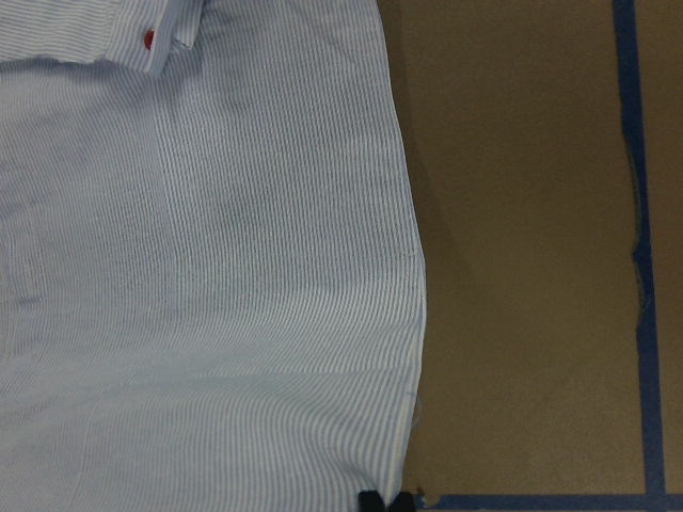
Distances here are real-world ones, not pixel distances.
point (544, 474) / point (445, 214) distance - 16.0 cm.
sensor-to-point (209, 171) distance - 29.6 cm.
point (381, 69) depth - 26.8 cm.
depth reading for point (394, 331) - 26.7 cm.
lens-to-point (180, 245) distance - 30.7 cm.
lens-to-point (141, 59) distance - 28.8 cm.
Euclidean distance point (180, 245) to point (209, 171) - 5.0 cm.
